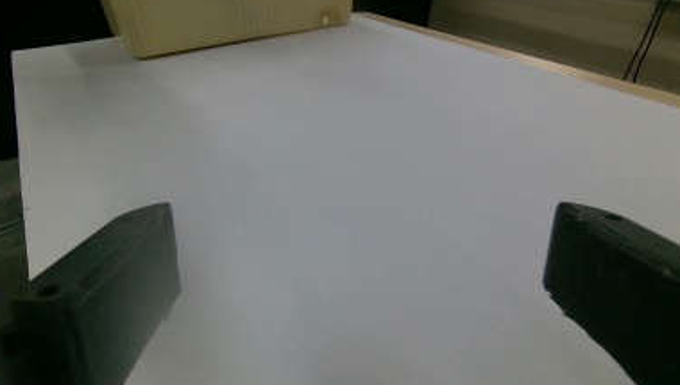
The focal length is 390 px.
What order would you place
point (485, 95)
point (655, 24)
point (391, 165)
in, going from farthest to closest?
point (655, 24)
point (485, 95)
point (391, 165)

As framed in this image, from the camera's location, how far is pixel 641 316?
72 millimetres

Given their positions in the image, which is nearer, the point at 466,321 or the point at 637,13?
the point at 466,321

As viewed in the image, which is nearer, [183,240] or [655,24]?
[183,240]

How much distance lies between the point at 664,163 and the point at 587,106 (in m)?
0.097

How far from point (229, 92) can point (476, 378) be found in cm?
33.3

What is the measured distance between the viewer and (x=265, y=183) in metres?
0.259

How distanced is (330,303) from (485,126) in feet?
0.718

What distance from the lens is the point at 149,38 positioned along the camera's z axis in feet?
1.489

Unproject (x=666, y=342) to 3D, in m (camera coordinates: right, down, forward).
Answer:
(0.056, 0.026, 0.068)

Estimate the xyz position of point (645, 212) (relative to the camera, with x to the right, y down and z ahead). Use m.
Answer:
(0.180, 0.012, 0.236)

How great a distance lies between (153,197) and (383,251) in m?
0.152

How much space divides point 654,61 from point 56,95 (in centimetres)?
157.7

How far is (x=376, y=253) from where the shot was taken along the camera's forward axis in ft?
0.681

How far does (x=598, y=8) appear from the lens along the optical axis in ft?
4.253

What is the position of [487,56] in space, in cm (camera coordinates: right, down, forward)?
(17.9, -16.5, 47.7)

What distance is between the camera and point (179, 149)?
11.63 inches

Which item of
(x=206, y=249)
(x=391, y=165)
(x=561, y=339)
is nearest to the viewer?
(x=561, y=339)

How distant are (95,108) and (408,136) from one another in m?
0.293

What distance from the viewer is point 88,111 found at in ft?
1.154

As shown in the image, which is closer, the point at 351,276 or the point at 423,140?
the point at 351,276

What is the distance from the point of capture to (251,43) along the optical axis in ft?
1.720

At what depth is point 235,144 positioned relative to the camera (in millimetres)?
302
